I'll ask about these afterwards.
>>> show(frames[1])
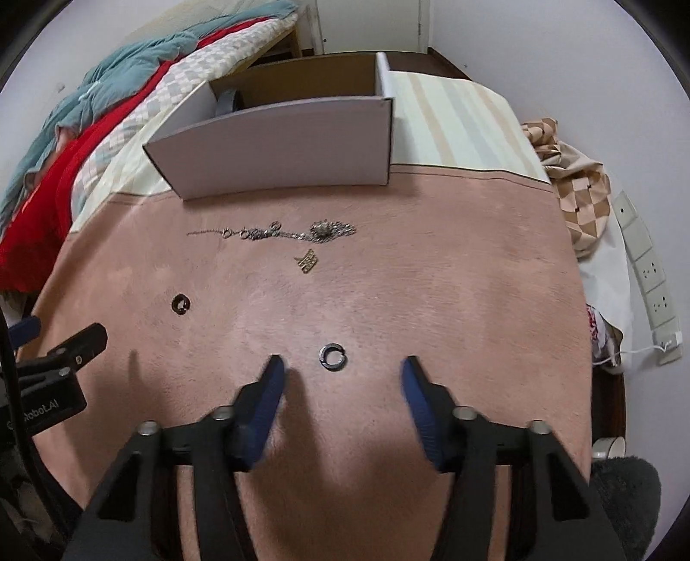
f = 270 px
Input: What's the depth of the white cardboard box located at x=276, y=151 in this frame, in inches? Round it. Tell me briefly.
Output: Somewhere near 6 in.
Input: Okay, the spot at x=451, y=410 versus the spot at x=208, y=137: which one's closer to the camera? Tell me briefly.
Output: That's the spot at x=451, y=410.
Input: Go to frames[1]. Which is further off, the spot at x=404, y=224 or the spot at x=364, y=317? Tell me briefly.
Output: The spot at x=404, y=224.
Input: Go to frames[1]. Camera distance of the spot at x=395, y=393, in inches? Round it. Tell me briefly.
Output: Estimated at 5 in.
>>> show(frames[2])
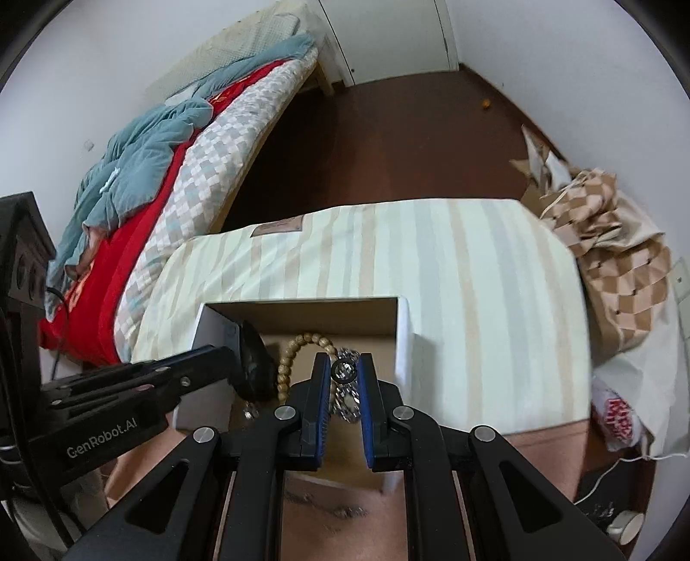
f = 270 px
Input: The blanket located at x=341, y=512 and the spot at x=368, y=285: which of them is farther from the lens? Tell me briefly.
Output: I'd go with the spot at x=368, y=285.
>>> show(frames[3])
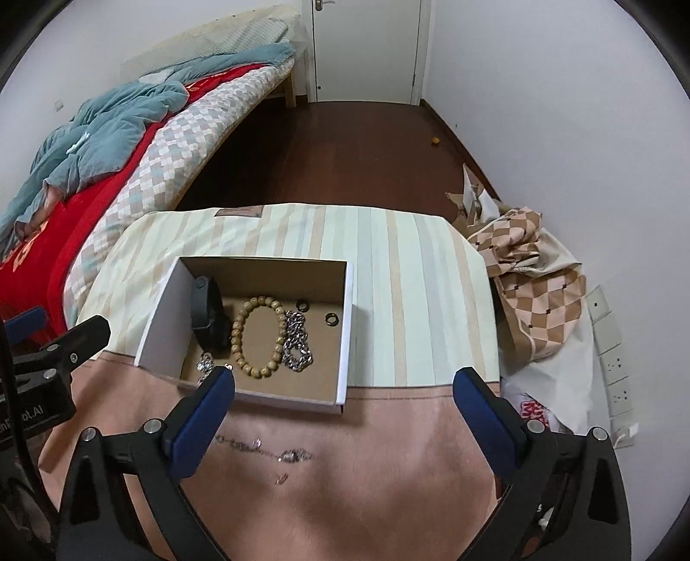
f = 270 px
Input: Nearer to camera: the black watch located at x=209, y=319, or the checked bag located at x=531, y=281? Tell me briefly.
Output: The black watch is closer to the camera.
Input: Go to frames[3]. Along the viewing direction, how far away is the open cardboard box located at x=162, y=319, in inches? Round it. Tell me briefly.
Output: Around 8 in.
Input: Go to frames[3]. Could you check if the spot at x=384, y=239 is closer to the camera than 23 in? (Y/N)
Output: Y
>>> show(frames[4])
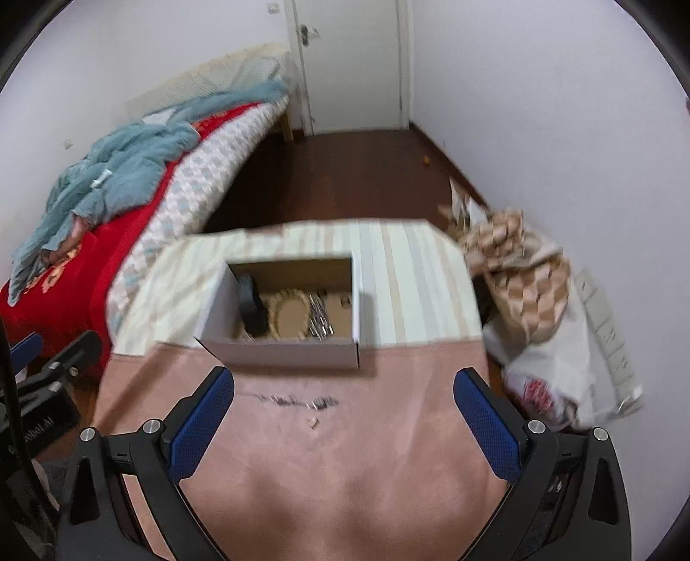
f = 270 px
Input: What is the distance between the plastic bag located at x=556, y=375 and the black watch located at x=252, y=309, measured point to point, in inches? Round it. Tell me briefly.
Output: Somewhere around 27 in.
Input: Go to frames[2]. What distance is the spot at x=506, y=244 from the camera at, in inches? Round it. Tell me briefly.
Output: Maybe 9 in.
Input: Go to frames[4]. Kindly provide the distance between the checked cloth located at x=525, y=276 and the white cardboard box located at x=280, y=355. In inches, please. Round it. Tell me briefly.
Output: They're about 28 in apart.
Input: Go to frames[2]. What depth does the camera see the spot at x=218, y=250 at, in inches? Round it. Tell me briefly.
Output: Looks like 14 in.
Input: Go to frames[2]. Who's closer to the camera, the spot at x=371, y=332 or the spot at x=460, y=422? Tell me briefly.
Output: the spot at x=460, y=422
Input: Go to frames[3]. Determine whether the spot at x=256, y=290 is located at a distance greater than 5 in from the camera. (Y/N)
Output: Y
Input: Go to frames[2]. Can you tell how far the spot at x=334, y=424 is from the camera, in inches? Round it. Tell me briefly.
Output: Maybe 8 in.
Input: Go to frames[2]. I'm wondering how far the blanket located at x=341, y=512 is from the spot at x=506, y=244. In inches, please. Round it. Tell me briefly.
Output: ~11 in
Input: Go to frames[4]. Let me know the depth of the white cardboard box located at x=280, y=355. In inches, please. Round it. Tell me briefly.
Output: 11 in or so.
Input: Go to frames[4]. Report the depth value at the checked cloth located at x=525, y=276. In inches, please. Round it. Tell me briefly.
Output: Approximately 25 in.
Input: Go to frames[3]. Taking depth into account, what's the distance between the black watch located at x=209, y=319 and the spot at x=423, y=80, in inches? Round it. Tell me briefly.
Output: It comes to 93 in.
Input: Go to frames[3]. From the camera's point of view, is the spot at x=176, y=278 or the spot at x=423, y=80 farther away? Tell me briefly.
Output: Farther: the spot at x=423, y=80
